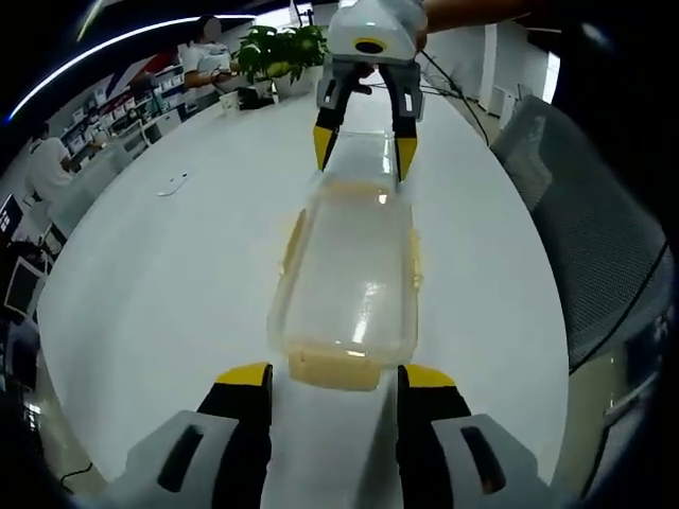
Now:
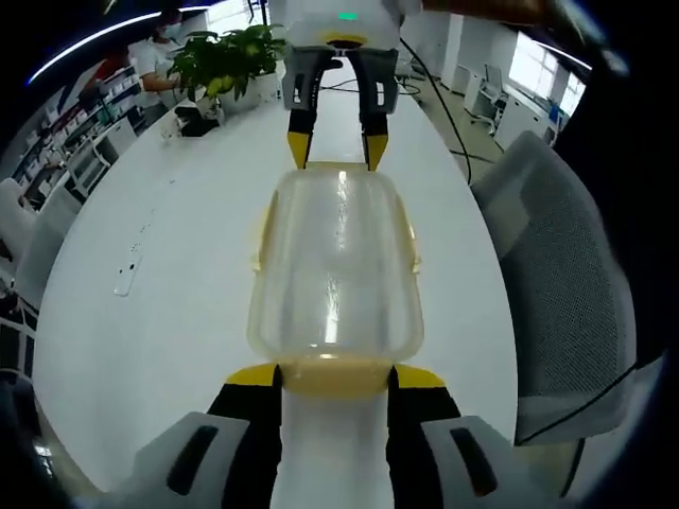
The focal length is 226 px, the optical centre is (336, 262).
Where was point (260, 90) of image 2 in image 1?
[312, 79]
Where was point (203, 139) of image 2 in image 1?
[258, 112]
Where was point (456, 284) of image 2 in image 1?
[478, 190]
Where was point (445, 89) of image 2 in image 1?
[481, 110]
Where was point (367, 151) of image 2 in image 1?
moved
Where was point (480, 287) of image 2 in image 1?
[501, 198]
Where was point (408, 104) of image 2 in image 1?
[440, 99]
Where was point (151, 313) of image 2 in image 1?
[193, 199]
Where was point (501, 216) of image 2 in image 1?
[518, 166]
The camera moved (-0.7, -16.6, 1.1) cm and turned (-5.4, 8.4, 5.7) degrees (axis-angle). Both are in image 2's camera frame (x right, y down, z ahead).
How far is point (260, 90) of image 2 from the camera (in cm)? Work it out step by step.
Same point in image 1: (312, 79)
Lens distortion: too large to triangulate
Estimated depth ≈ 49.1 cm
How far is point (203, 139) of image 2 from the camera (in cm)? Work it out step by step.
Same point in image 1: (258, 112)
Lens distortion: too large to triangulate
Estimated depth ≈ 45.9 cm
